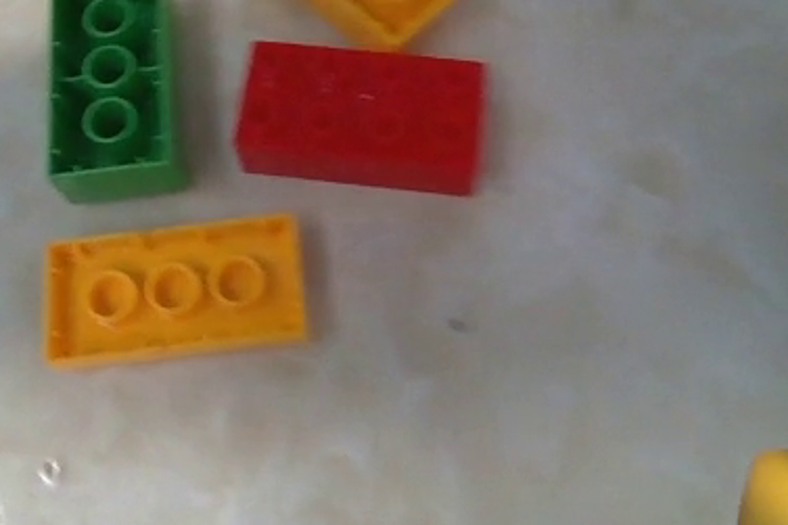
**From the camera's view, which way would the green brick seen at 116,145 have to be slid to move it away from the gripper, right or left? Answer in JSON.**
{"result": "left"}

**If the camera were level and pointing due north, would the orange lego seen at 195,289 be toward the east or west? Answer in JSON.**
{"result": "west"}

